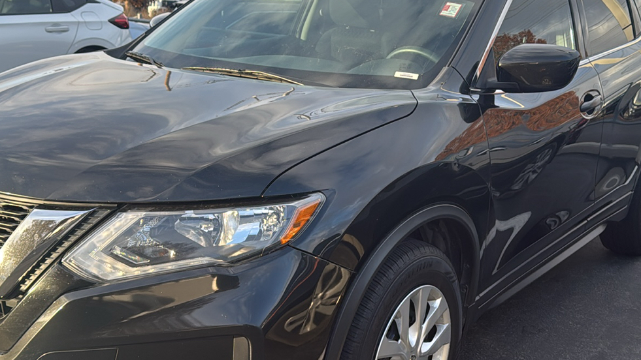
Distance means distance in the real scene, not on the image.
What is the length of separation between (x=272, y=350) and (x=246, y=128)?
2.22ft

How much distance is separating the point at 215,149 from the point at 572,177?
75.9 inches

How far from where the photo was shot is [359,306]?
2.28 m

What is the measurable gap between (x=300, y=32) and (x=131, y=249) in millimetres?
1548

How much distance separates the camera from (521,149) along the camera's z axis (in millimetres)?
3055

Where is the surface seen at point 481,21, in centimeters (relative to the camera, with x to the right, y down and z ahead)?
(62, -61, 307)

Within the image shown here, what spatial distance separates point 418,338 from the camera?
258 cm

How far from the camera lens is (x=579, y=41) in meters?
3.74

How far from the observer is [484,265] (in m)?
2.98

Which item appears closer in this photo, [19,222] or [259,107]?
[19,222]

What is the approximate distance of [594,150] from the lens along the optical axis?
12.2 ft

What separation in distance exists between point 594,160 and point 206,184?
2.29 metres

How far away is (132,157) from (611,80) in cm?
261

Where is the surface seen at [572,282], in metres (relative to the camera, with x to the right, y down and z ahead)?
(1.45, 0.59, 4.57)

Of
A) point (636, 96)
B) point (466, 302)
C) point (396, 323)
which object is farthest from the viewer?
point (636, 96)

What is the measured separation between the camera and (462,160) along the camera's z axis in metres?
2.71

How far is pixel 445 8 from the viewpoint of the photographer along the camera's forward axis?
316cm

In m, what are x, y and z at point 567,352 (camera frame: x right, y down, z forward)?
(1.13, 0.79, 3.62)

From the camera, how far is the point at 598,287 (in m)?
4.50

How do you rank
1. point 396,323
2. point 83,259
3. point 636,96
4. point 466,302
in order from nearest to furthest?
point 83,259 < point 396,323 < point 466,302 < point 636,96

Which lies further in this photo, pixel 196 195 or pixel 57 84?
pixel 57 84

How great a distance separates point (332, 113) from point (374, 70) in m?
0.55

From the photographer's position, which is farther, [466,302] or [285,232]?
[466,302]
